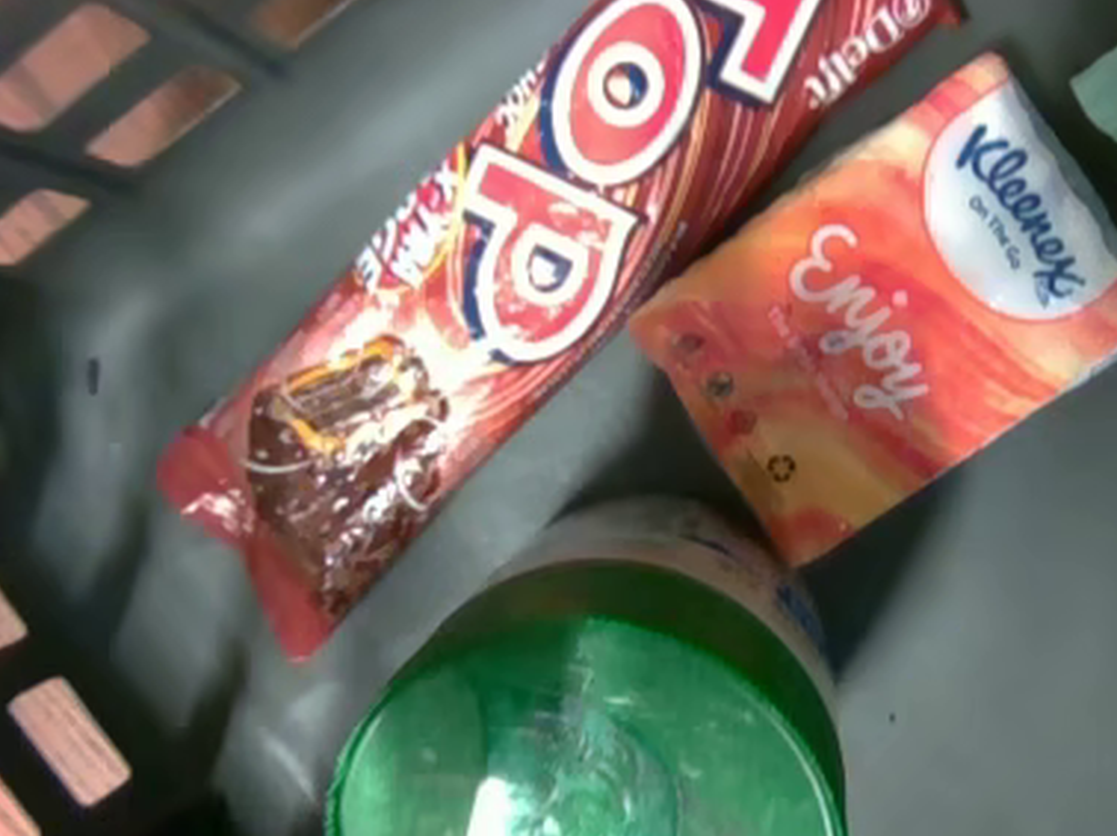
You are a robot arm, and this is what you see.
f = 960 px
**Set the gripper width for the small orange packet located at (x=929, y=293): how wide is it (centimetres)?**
5.1 centimetres

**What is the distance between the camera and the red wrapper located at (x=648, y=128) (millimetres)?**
160 millimetres

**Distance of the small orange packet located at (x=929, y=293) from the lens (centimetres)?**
15.1 centimetres

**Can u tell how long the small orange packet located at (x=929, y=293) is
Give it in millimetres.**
72 millimetres

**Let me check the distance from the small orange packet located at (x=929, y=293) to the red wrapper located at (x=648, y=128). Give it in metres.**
0.054 metres

